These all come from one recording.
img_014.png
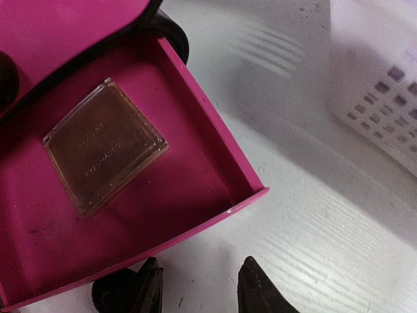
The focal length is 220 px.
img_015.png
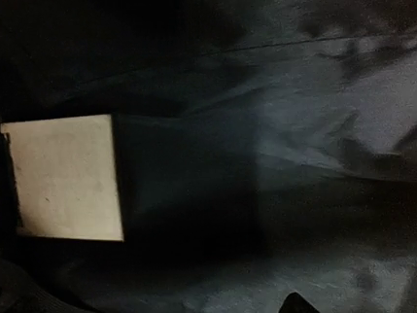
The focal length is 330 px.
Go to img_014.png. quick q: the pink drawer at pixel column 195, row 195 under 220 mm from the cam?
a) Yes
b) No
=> a)
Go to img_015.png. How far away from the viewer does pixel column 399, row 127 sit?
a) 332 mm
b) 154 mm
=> b)
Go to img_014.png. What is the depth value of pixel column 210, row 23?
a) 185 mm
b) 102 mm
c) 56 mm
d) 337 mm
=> a)
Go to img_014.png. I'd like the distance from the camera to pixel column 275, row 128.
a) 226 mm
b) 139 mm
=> b)
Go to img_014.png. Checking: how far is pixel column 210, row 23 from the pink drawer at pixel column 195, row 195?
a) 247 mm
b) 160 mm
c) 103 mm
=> b)
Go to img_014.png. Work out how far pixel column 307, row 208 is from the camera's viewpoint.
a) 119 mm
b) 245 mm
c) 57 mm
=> a)
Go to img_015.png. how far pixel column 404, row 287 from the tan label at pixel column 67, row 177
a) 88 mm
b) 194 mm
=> b)
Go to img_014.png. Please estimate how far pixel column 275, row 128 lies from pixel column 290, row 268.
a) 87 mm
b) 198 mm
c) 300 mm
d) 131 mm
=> a)
